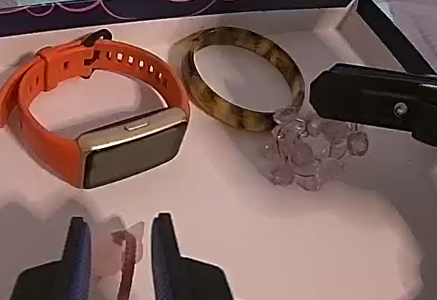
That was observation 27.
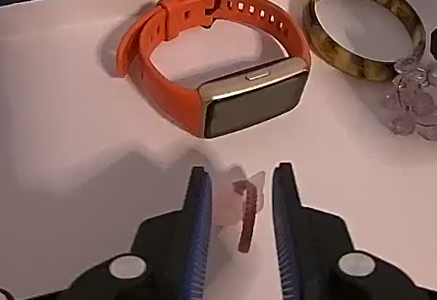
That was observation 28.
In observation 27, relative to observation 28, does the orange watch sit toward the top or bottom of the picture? bottom
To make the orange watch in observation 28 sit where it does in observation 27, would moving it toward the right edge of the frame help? no
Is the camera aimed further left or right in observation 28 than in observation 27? left
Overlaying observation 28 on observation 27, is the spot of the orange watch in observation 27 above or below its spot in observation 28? below
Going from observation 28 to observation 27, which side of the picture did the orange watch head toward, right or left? left
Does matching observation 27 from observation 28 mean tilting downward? no
